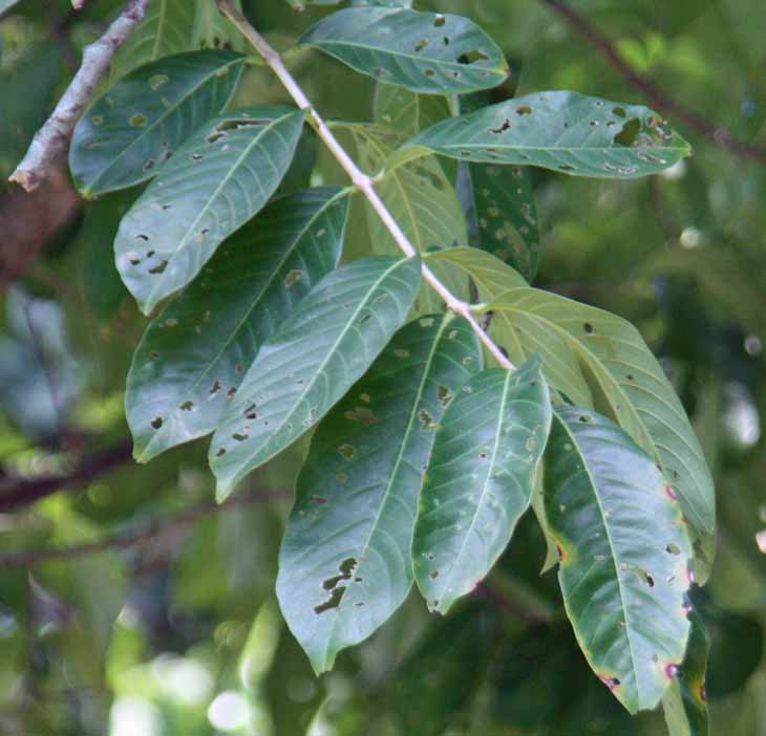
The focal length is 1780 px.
[request] What's the camera's distance to the spot at (349, 510)? Answer in a sentence.
[reply] I'd say 0.77 m.
[request] Estimate depth: the green leaflet located at (368, 491). Tell me briefly.
[reply] Maybe 0.77 m.
[request] what is distance of the spot at (624, 625) to the camera
Answer in a sentence.
[reply] That's 0.71 m.
